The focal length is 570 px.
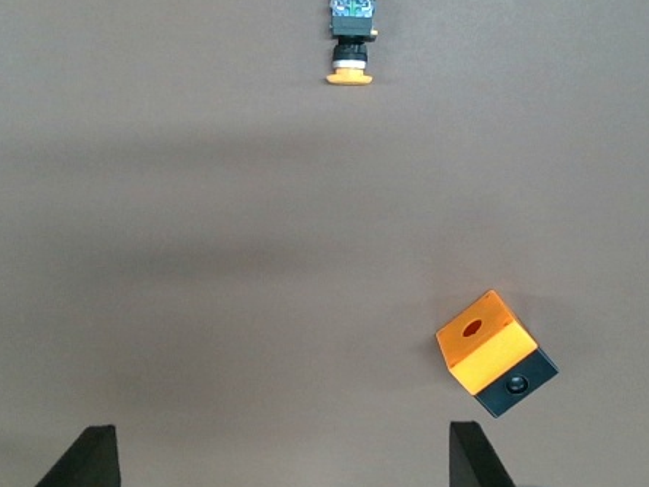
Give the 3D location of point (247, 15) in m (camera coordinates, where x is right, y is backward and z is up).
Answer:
(-0.067, -0.480, 0.197)

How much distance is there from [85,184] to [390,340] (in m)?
0.33

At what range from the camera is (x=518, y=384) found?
0.49 metres

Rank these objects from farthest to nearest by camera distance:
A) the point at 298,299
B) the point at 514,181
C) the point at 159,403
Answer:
the point at 159,403 > the point at 298,299 > the point at 514,181

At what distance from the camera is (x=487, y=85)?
491 millimetres

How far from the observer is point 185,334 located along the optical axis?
0.57 m

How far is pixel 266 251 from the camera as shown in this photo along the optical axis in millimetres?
540

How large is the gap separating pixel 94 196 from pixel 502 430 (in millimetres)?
472

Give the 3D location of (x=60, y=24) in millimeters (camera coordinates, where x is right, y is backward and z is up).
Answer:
(-231, -485, 193)

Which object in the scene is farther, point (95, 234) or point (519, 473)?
point (519, 473)

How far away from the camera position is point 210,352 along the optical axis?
1.877 ft

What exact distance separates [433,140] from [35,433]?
515 mm

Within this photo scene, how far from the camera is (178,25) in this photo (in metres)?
0.48

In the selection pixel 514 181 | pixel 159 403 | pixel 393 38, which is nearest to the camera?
pixel 393 38

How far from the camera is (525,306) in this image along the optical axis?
54.9 cm

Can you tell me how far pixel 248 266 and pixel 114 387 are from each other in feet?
0.65

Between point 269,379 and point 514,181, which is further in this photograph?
point 269,379

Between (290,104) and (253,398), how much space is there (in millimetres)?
300

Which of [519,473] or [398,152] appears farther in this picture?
[519,473]

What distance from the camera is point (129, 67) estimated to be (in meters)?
0.49

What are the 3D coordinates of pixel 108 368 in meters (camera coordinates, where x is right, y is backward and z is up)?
(-0.222, -0.580, -0.128)

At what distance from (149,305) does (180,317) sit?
3.2 centimetres

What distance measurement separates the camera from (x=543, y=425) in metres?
0.59
